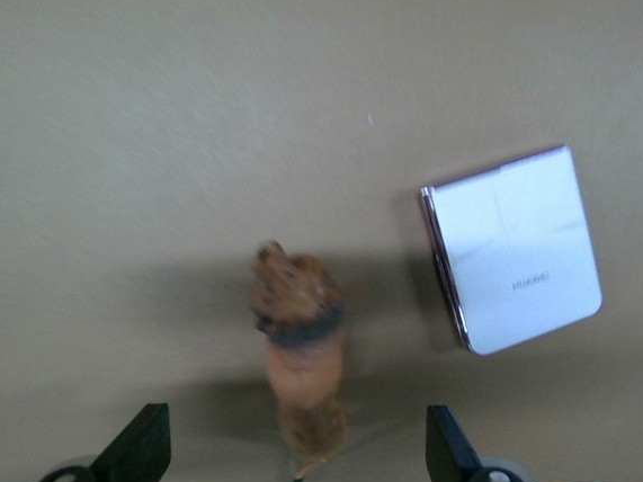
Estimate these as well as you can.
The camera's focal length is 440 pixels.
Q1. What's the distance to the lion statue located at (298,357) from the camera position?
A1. Around 6.6 in.

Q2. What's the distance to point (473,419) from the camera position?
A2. Around 9.0 in.

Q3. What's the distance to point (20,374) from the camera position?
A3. Around 8.0 in.

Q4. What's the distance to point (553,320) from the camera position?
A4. Around 8.3 in.

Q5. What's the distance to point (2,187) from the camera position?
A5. Around 7.7 in.

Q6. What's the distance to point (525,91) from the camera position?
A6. Around 8.5 in.

